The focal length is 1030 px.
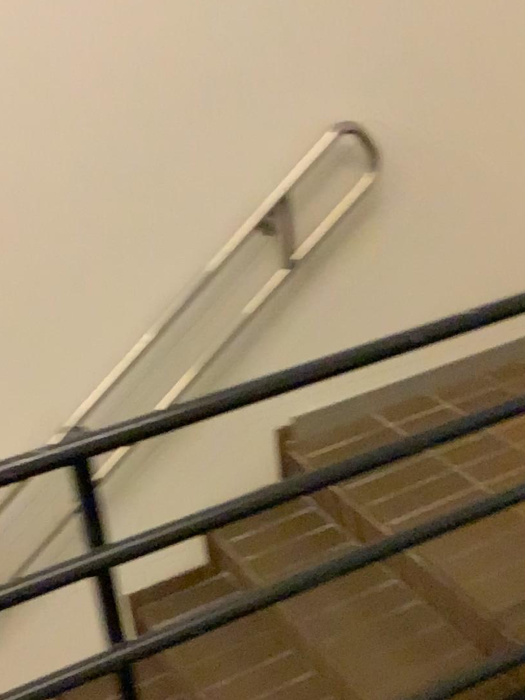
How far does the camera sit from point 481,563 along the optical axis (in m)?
2.49

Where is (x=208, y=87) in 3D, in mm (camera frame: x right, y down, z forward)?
(-133, -643, 2590)

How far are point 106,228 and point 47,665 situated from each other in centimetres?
124

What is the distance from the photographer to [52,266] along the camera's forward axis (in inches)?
100

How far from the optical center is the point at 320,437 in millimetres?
3006

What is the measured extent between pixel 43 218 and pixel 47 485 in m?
0.71

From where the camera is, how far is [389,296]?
306cm

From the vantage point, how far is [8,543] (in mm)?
2695

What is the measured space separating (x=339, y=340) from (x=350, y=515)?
55 centimetres

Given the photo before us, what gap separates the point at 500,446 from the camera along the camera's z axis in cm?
280

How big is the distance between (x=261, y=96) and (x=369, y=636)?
1.39 meters

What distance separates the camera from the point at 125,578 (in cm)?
295

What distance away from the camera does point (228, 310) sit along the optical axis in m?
2.83

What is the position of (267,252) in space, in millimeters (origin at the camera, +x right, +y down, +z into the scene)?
(12, -264, 2839)

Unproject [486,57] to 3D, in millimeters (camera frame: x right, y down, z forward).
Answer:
(620, -808, 2950)

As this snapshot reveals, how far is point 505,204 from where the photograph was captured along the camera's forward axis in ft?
10.4
